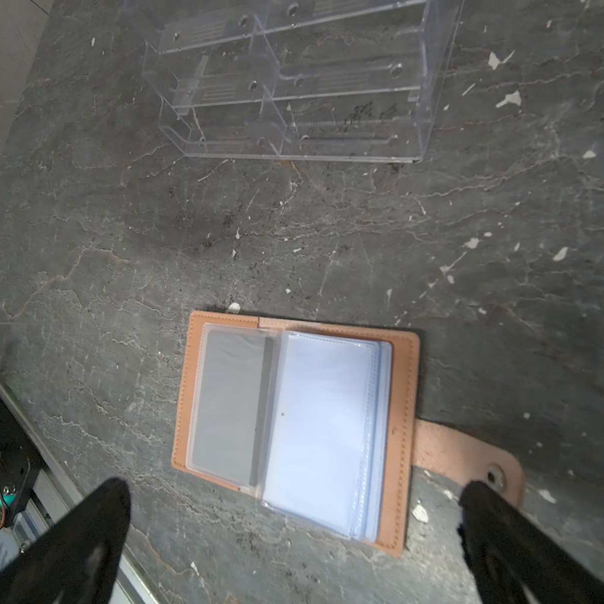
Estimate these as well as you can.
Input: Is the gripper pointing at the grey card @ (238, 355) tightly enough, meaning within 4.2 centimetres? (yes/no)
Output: no
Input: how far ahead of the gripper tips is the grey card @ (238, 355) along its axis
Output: 124 millimetres
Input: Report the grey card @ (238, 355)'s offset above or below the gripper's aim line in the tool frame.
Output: 43 millimetres down
